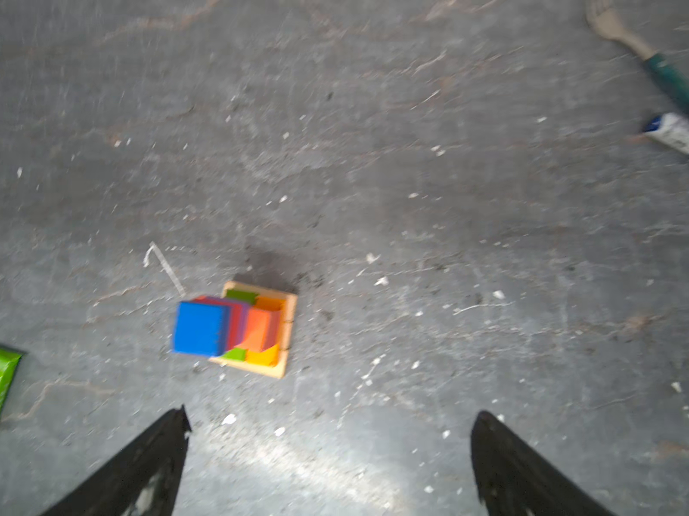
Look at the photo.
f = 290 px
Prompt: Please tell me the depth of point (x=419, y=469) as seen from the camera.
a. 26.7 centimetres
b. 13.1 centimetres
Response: a

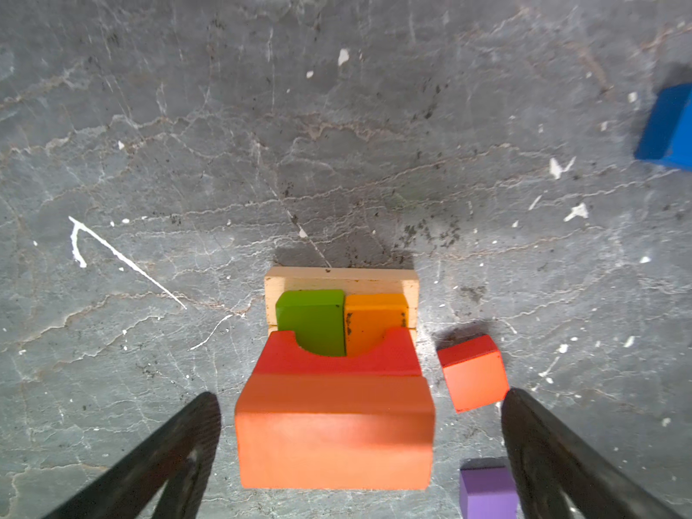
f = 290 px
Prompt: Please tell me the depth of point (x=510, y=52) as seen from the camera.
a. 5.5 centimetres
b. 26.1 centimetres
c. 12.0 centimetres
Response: c

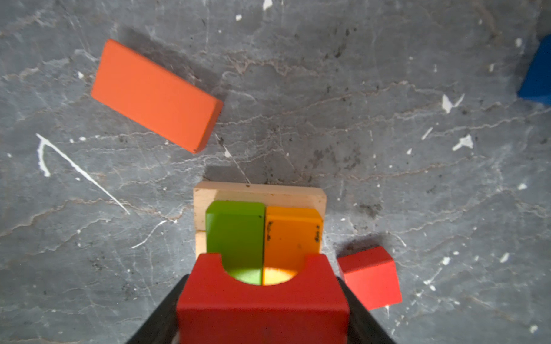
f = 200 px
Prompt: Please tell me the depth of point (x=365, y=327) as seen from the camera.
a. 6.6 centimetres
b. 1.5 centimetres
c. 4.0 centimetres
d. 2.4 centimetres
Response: a

